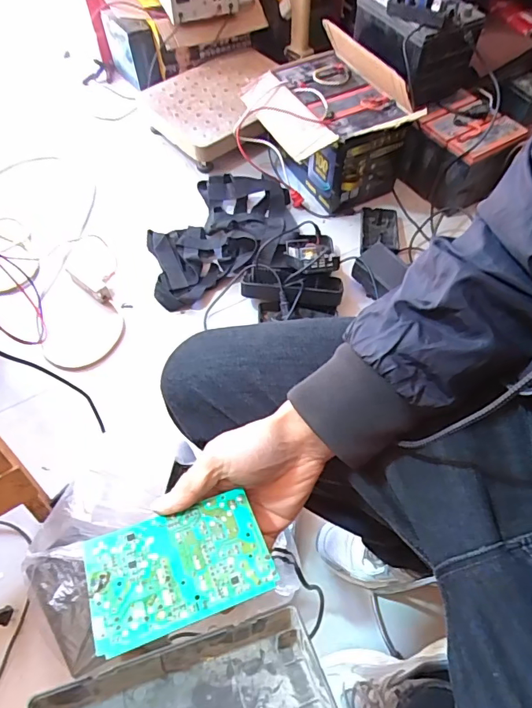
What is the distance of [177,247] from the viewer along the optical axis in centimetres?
100.6

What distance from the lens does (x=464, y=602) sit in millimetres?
330

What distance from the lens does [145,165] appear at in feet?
4.181

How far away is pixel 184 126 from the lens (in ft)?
3.787

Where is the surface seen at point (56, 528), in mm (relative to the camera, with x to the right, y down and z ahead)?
(-314, 262, 679)

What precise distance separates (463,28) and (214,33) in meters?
0.663

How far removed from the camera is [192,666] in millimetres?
298

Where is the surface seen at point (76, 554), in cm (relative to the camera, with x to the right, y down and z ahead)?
(-26.9, 28.5, 64.5)

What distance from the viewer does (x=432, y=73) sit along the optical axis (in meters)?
1.011

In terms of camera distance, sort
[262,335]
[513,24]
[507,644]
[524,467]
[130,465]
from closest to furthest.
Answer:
[507,644]
[524,467]
[262,335]
[130,465]
[513,24]

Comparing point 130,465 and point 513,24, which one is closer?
point 130,465

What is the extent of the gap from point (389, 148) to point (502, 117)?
10.33 inches

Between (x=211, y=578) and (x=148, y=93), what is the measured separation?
1255 mm

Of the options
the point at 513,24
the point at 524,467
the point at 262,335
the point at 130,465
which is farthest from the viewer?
the point at 513,24

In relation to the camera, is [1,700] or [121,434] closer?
[1,700]

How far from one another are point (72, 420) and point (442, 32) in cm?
107.3

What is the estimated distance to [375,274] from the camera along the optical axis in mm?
957

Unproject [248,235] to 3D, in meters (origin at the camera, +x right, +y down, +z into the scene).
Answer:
(-0.039, -0.264, 1.013)

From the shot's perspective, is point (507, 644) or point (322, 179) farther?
point (322, 179)

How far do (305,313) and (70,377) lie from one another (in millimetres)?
492

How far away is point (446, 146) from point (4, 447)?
106.1cm

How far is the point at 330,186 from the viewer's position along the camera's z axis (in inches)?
42.80

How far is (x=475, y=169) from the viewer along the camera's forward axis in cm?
99.7
